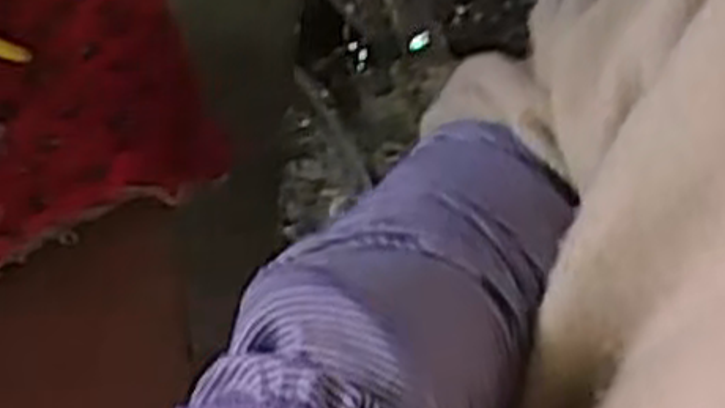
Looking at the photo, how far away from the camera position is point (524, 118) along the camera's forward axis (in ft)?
1.488

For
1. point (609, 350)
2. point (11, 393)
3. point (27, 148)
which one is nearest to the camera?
point (609, 350)

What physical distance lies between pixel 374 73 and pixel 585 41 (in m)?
0.802

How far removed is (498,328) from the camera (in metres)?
0.389

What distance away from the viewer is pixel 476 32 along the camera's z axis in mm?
1783

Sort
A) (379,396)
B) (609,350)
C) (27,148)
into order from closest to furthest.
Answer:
(379,396) → (609,350) → (27,148)

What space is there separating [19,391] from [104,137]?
0.377 feet

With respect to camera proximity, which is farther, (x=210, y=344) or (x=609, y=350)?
(x=210, y=344)

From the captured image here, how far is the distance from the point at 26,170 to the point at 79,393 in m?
0.096

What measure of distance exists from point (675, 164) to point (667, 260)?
29mm

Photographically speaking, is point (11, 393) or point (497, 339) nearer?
point (497, 339)

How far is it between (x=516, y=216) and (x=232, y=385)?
0.125m

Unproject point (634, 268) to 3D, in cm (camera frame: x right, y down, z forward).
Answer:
(7.6, 1.8, 36.6)

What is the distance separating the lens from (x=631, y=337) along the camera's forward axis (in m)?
0.381

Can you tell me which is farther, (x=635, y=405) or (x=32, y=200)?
(x=32, y=200)

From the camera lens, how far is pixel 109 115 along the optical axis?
20.56 inches

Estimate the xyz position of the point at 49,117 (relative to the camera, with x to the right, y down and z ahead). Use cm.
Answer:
(-13.3, -3.7, 52.2)

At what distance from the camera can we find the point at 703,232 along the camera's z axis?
34.5cm

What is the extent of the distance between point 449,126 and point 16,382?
0.188m

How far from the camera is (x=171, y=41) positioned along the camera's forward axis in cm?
57.7

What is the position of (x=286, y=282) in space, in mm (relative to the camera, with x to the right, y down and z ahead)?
(-23, 24, 377)

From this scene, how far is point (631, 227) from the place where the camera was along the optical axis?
359 millimetres

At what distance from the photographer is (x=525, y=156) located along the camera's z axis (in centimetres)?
45.1
